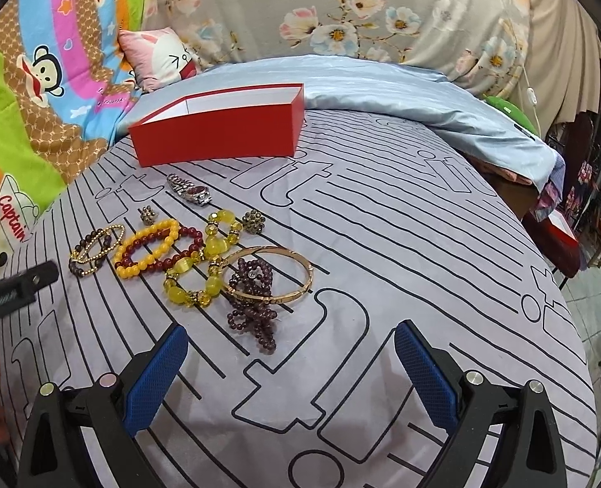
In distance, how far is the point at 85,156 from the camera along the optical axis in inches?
15.44

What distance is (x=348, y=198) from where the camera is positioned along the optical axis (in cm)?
22.7

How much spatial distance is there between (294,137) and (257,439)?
29.1 cm

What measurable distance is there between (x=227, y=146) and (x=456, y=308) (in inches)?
11.46

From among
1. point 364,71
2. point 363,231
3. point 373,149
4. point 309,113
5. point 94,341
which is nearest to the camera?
point 94,341

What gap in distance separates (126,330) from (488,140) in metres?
0.668

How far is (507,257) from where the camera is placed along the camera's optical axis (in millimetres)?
171

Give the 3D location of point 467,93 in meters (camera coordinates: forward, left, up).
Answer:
(0.797, -0.733, 0.666)

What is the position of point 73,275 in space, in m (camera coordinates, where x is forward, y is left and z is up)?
(0.165, 0.209, -0.027)

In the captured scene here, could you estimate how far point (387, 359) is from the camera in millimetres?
123

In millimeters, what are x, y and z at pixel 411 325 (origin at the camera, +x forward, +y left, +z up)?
(100, -49, -35)

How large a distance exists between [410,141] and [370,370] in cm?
33.4

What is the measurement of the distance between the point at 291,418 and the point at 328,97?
1.628 feet

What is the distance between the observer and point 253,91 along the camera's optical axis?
392 millimetres

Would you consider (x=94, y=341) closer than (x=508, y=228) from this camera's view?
Yes

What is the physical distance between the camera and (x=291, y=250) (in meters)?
0.184

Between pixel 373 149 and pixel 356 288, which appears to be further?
pixel 373 149

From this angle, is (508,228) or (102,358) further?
(508,228)

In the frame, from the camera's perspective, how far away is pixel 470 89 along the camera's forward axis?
86.2 cm

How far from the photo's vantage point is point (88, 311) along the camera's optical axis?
0.140 m

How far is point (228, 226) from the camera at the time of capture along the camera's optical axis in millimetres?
206

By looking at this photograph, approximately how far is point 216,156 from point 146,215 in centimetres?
12.9

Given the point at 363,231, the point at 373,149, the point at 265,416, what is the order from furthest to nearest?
the point at 373,149
the point at 363,231
the point at 265,416
